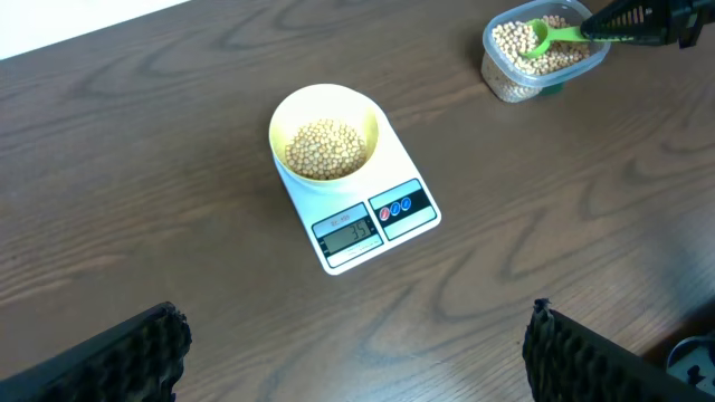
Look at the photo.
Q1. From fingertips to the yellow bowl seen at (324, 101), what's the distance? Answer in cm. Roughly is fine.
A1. Approx. 36 centimetres

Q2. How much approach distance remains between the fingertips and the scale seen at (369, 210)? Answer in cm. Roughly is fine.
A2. Approx. 31 centimetres

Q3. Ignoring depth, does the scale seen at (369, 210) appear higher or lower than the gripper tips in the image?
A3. Higher

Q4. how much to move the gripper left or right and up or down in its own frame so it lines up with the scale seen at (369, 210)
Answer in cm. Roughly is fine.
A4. 1 centimetre to the right, 12 centimetres down

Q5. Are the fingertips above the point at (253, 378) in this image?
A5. Yes

